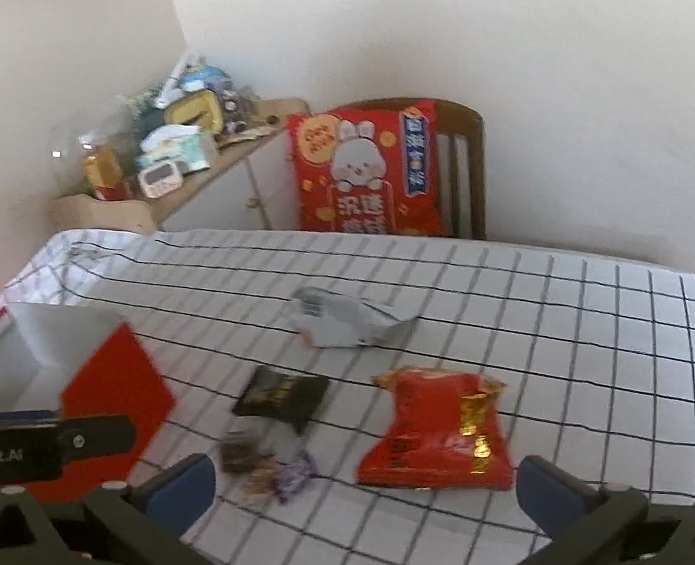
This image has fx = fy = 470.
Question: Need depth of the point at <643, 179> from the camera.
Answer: about 0.95 m

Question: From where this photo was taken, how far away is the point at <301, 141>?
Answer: about 1.12 m

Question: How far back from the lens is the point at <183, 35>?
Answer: about 1.20 m

